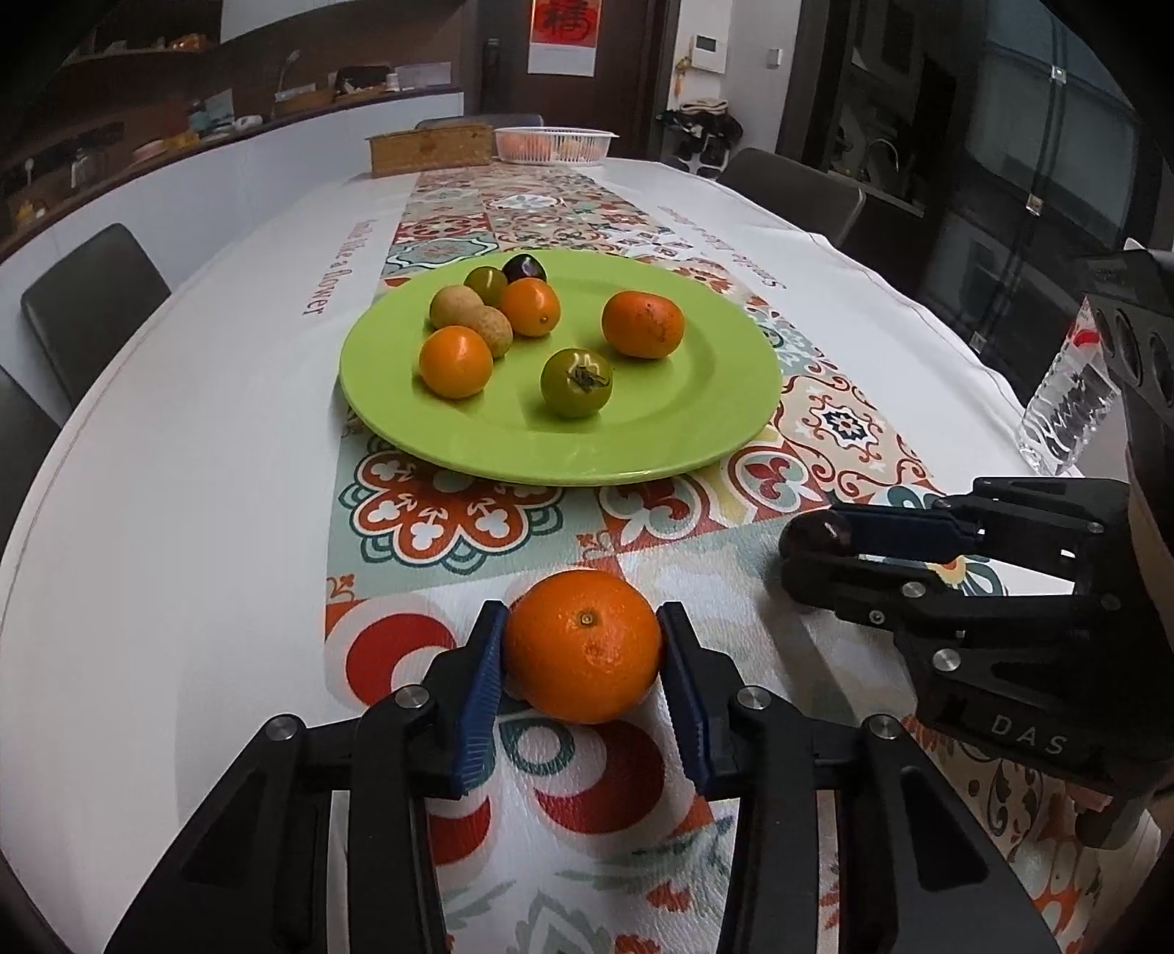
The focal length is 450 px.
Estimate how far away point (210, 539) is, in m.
0.14
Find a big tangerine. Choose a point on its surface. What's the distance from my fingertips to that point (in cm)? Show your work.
Where the fingertips would meet: at (581, 616), depth: about 13.1 cm
Big tangerine: at (580, 647), depth: about 9.3 cm
Ahead = object depth - fingertip depth = 9.3 - 13.1 = -3.8 cm
Right of the fingertips: about 0.0 cm
Down from the fingertips: about -0.3 cm
Straight-line distance = sqrt(ahead^2 + right^2 + down^2) = sqrt((-3.8)^2 + 0.0^2 + (-0.3)^2) = 3.8 cm
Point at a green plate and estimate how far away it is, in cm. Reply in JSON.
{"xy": [679, 412], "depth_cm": 18.4}
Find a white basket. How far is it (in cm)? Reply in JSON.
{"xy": [519, 144], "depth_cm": 69.1}
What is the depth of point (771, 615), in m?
0.14
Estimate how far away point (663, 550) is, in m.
0.15
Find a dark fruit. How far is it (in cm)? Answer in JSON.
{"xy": [523, 266], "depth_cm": 23.6}
